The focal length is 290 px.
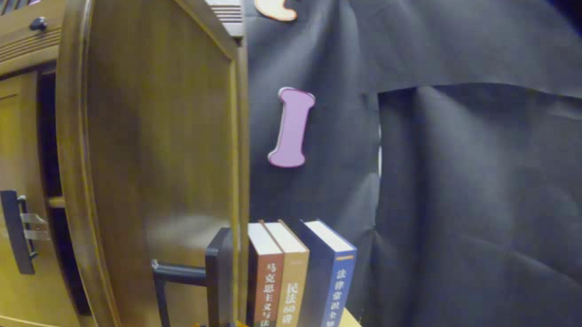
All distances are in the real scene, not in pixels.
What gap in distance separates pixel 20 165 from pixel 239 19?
374mm

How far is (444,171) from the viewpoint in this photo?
2.292 feet

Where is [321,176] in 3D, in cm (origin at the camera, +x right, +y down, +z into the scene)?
(12.1, 5.6, 111.5)

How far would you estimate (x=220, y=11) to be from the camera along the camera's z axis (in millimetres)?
324

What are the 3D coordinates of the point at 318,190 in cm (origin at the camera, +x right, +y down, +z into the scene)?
(11.2, 11.5, 111.8)

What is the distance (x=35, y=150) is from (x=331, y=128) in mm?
978

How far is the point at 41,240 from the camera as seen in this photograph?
0.277m

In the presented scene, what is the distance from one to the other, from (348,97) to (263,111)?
353mm

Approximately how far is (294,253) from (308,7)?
1113 mm

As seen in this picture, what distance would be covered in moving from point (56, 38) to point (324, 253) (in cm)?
56.8

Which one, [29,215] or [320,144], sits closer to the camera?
[29,215]

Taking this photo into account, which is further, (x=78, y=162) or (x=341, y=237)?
(x=341, y=237)

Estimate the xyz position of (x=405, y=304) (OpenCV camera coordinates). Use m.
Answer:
(0.443, 0.523, 0.846)

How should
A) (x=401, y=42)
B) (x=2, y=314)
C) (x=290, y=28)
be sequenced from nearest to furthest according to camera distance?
(x=2, y=314)
(x=401, y=42)
(x=290, y=28)

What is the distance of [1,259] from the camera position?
25.2 cm

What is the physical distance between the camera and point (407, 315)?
2.636 ft

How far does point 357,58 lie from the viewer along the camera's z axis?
1108 mm

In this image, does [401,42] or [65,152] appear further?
[401,42]

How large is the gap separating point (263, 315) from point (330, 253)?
171 millimetres

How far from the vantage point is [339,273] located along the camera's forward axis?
43.6cm

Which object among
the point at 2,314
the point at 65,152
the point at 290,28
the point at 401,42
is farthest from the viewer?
the point at 290,28

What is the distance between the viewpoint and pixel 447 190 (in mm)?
687

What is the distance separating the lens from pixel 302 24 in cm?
104.2
